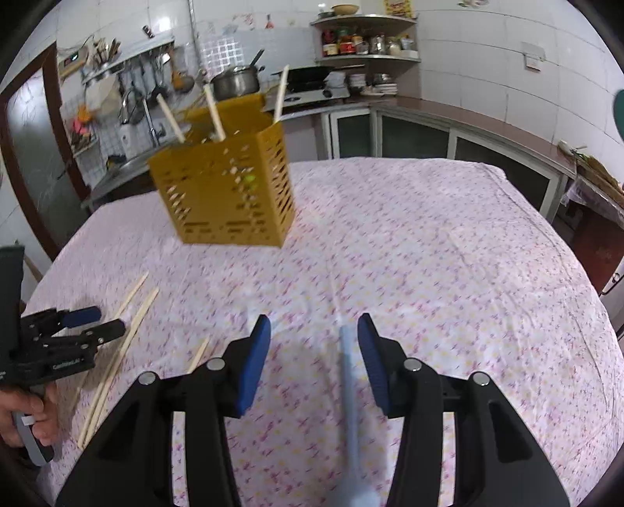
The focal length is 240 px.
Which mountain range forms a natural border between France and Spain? The Pyrenees
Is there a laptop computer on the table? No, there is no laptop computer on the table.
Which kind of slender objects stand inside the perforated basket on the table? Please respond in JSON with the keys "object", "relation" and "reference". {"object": "pale sticks", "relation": "in", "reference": "yellow basket"}
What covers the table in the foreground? The table is covered with a pale cloth bearing a small pink and purple floral pattern.
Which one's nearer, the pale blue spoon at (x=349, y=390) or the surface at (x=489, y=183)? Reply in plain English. In this photo, of the pale blue spoon at (x=349, y=390) and the surface at (x=489, y=183), the one closer to the camera is the pale blue spoon at (x=349, y=390).
